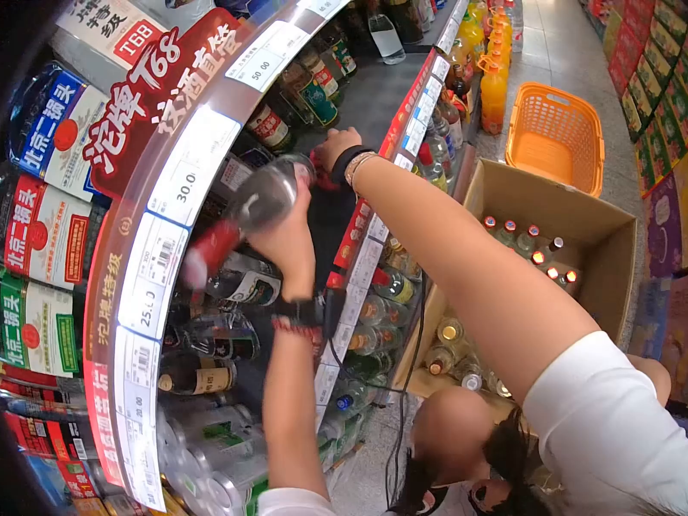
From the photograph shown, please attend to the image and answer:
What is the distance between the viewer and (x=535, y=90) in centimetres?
57.0

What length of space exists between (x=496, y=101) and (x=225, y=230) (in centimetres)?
97.5

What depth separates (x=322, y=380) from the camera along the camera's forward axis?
405mm

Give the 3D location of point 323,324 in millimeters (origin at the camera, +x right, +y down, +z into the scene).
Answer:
(-28, 89, 347)

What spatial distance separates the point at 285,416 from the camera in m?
0.276

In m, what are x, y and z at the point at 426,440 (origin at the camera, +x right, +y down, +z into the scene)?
(0.112, 0.267, 0.305)

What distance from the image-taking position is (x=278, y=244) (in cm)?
31.3

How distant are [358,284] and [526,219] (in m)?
0.548

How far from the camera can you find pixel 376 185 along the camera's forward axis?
0.281 m

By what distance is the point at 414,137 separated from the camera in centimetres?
45.3

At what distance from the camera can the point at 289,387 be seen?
0.291m

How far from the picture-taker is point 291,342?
30.1 centimetres

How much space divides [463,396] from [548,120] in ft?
3.223

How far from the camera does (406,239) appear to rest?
24.3cm

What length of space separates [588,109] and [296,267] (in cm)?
101.7

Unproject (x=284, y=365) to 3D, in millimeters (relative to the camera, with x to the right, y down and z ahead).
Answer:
(-76, 129, 298)
